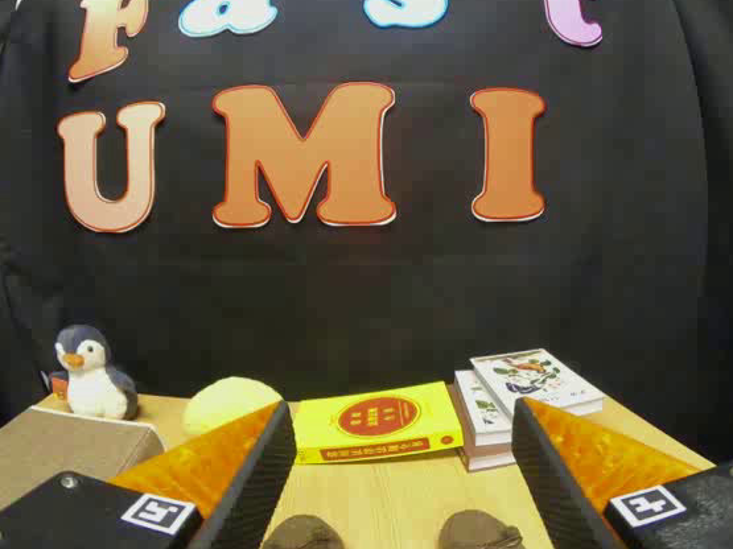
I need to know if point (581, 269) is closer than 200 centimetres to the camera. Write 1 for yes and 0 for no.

1

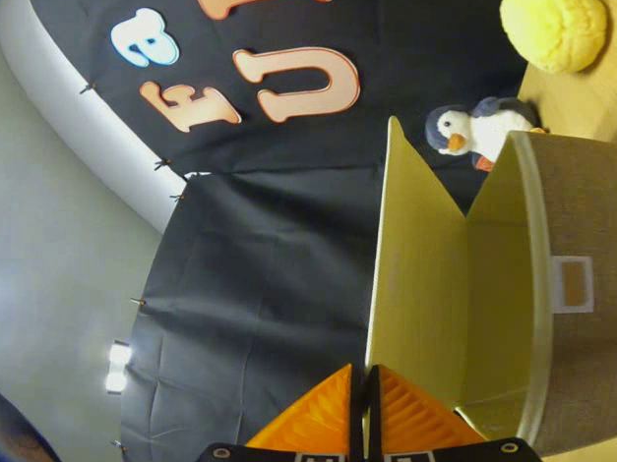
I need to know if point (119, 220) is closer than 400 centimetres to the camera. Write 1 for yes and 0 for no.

1

